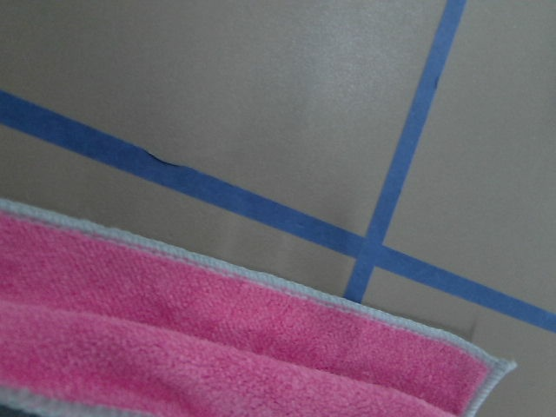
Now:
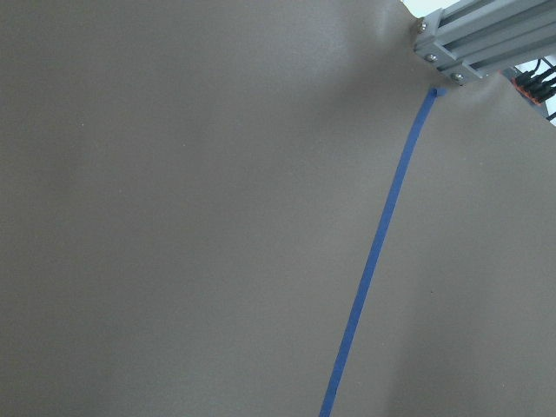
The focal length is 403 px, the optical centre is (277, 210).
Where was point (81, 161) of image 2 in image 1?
out of view
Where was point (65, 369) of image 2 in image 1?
out of view
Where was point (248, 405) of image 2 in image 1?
[282, 63]
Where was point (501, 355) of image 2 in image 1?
out of view
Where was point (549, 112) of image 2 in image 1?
out of view
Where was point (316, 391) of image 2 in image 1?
[402, 76]
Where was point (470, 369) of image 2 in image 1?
out of view
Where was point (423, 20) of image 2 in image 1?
out of view
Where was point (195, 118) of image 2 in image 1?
out of view
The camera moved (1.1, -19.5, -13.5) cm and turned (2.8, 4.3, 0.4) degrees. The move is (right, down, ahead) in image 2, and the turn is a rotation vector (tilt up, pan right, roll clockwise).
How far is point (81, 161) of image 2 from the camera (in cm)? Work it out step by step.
In image 1: out of view, so can't triangulate
Depth by eye ≈ 25.0 cm
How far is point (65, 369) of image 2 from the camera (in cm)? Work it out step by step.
In image 1: out of view, so can't triangulate
Depth by eye ≈ 25.0 cm
